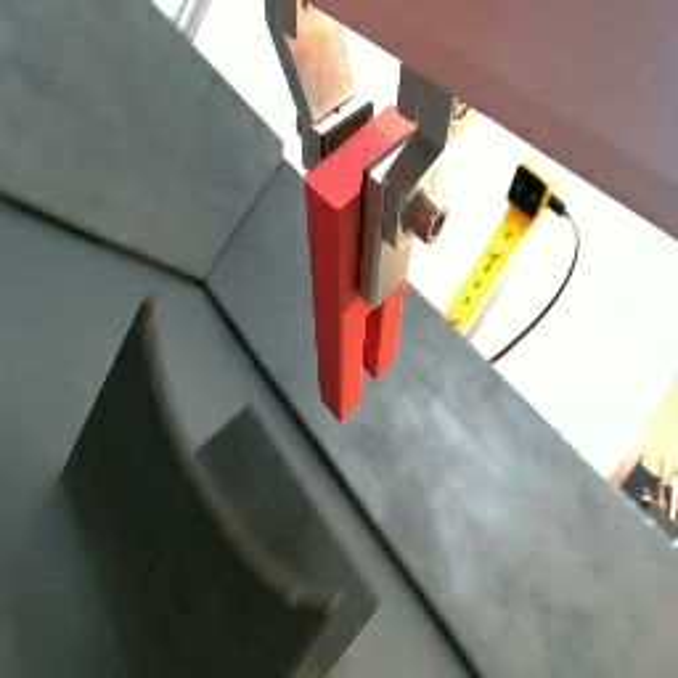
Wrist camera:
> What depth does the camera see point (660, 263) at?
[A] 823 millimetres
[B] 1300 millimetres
[A]
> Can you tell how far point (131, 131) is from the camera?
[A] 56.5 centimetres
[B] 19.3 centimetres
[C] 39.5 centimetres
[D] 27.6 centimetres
[C]
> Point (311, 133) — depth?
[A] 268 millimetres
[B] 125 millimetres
[B]
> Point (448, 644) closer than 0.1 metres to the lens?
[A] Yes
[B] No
[B]
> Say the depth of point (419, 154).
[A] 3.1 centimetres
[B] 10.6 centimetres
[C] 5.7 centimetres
[B]
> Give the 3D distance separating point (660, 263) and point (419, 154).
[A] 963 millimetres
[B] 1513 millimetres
[A]
